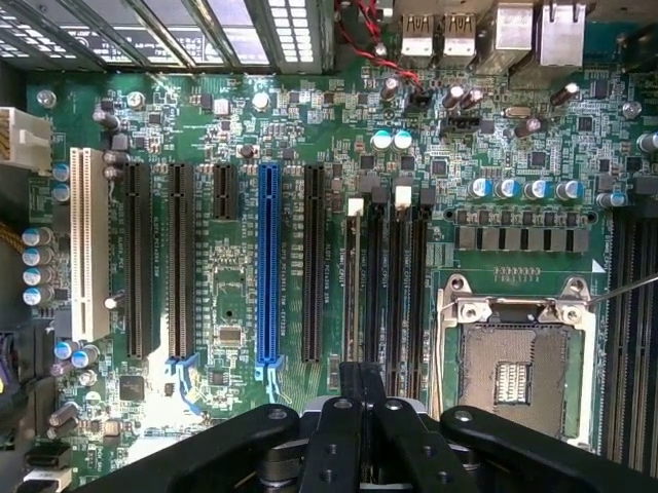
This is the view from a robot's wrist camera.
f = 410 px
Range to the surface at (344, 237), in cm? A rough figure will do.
19 centimetres

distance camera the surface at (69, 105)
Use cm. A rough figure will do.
19 centimetres

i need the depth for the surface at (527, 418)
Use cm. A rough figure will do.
19 centimetres

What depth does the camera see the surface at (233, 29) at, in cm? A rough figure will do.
15 centimetres

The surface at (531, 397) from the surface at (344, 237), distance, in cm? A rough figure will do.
12 centimetres

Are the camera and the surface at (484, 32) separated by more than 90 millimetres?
Yes

